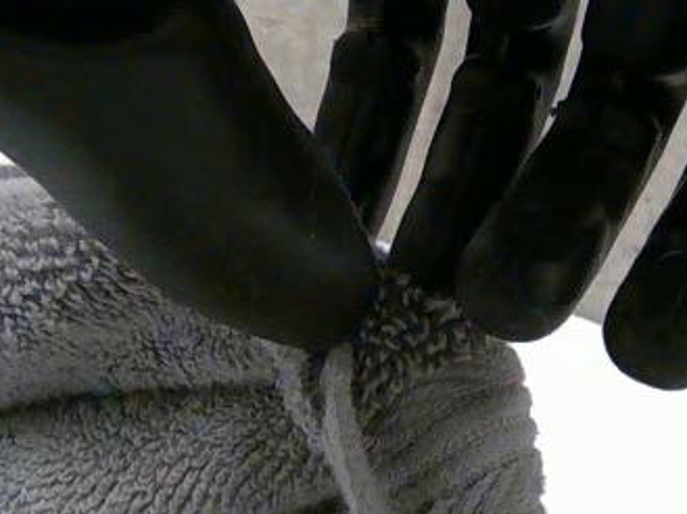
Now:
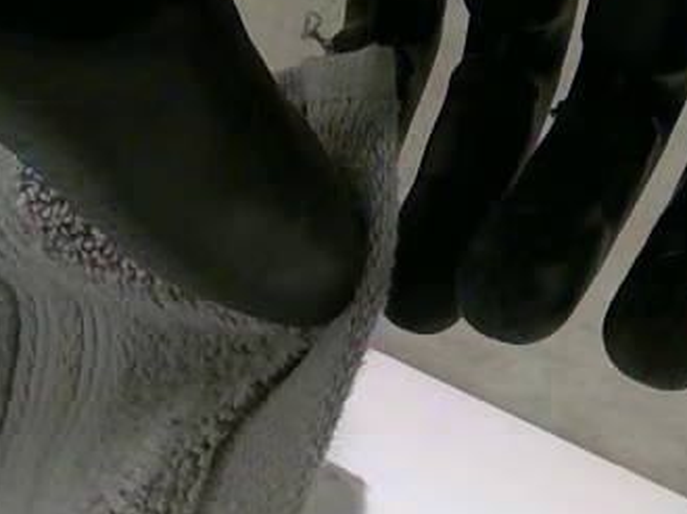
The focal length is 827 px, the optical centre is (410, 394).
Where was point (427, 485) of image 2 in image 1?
[626, 436]
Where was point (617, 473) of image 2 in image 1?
out of view
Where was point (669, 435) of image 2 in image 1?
out of view
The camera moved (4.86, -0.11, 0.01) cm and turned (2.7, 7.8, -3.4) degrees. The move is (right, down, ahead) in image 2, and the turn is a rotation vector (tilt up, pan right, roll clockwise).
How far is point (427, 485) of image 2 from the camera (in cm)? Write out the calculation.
Same point in image 1: (626, 436)
Lens distortion: small
Without the rotation = (626, 436) rotated by (-2.7, -7.8, 3.4) degrees = (506, 483)
Shift in x = 506 - 427 = 79 px
Pixels from centre = 506 - 410 = 96 px
Depth = (focal length · move right - pixels from centre · move ahead) / shift = (827 · 4.86 - 96 · 0.01) / 79 = (4019.22 - 0.96) / 79 = 4018.26 / 79 = 50.9 cm
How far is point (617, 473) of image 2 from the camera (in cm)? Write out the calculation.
Same point in image 1: out of view, so can't triangulate
Depth ≈ 60.6 cm
